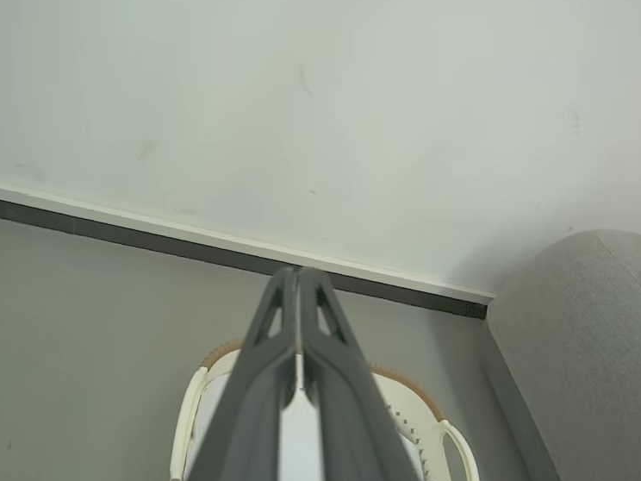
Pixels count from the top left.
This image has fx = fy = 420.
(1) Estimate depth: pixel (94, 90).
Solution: The camera is 0.583 meters from pixel (94, 90).
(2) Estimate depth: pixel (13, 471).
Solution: The camera is 0.423 meters from pixel (13, 471).
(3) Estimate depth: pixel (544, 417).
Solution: The camera is 0.594 meters from pixel (544, 417).
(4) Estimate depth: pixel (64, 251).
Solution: The camera is 0.685 meters from pixel (64, 251).
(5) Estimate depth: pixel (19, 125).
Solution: The camera is 0.601 meters from pixel (19, 125).
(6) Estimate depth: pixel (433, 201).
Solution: The camera is 0.754 meters from pixel (433, 201).
